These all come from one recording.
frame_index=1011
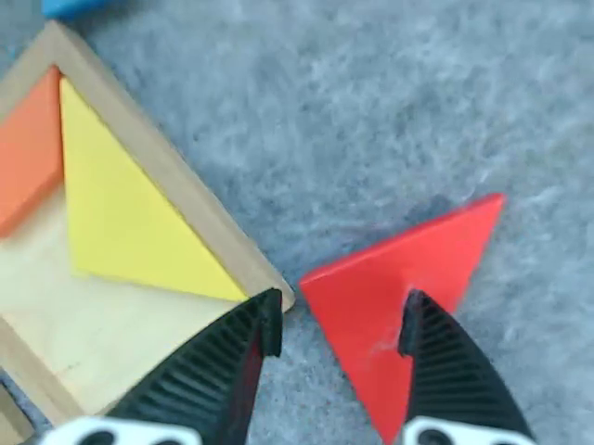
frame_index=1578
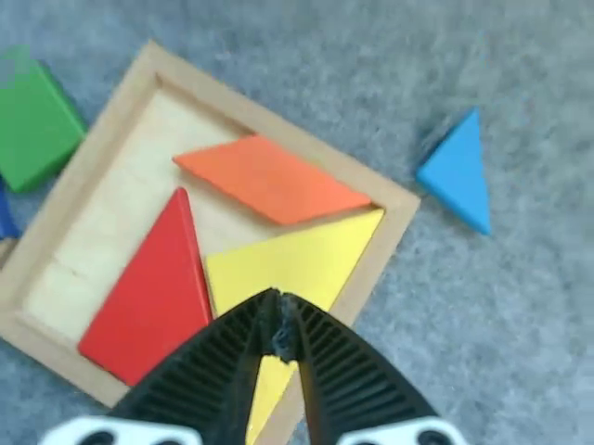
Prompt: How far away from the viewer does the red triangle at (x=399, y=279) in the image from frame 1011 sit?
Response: about 14.0cm

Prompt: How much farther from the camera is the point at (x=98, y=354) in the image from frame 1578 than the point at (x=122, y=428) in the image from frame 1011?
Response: 9.4cm

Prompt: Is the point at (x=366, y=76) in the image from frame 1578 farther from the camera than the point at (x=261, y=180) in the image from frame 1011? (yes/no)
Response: yes

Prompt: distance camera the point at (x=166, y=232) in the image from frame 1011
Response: about 16.3cm

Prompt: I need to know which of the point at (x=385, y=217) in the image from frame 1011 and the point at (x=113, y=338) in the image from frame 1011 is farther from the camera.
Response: the point at (x=113, y=338) in the image from frame 1011

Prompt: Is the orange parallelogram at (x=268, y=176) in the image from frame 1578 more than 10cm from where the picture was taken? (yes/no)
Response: yes

